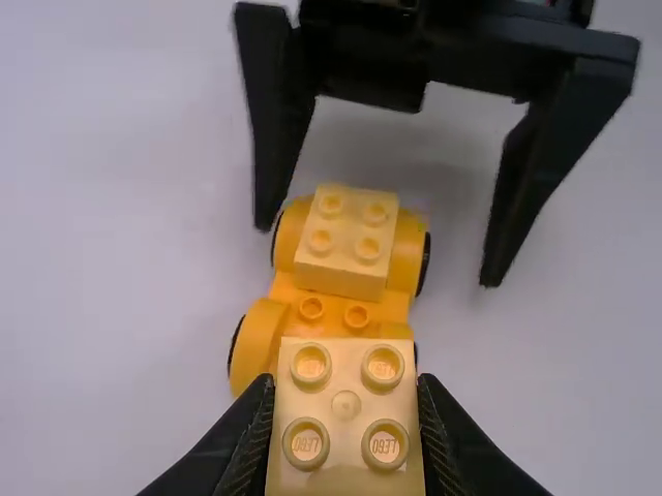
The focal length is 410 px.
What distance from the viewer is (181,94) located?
0.248 meters

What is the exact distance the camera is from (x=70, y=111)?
23.8 cm

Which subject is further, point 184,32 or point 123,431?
point 184,32

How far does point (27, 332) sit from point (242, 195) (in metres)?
0.107

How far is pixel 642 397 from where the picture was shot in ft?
0.498

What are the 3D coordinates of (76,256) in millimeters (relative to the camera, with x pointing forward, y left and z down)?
(182, 120, 2)

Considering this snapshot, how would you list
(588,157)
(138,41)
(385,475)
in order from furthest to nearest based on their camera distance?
(138,41) → (588,157) → (385,475)

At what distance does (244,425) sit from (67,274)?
0.152 metres

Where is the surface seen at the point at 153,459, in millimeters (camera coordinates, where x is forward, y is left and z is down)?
(137, 64, 71)

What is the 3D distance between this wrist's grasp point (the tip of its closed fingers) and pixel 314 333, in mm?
45

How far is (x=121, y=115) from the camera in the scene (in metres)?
0.236

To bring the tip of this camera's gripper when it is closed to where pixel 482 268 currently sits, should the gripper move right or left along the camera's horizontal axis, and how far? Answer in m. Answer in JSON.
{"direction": "right", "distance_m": 0.053}

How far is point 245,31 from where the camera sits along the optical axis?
0.135 meters

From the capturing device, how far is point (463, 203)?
20.3cm

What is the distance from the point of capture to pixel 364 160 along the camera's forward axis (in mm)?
218

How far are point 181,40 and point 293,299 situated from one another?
9.25 inches

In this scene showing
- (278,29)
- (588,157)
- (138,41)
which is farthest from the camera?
(138,41)

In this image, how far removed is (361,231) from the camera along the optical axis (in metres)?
0.144

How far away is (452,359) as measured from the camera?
0.159 m

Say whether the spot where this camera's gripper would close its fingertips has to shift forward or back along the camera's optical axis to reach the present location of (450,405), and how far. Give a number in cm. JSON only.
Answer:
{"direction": "back", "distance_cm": 2.0}

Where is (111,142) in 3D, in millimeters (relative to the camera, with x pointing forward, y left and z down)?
(224, 128, -61)

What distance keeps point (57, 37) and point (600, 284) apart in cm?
37.1

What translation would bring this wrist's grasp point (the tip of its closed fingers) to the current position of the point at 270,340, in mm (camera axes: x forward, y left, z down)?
(33, 22, -6)

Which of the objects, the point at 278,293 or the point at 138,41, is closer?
the point at 278,293

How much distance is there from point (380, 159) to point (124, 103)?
15.9cm

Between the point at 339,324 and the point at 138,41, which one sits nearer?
the point at 339,324

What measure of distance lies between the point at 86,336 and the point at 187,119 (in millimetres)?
135
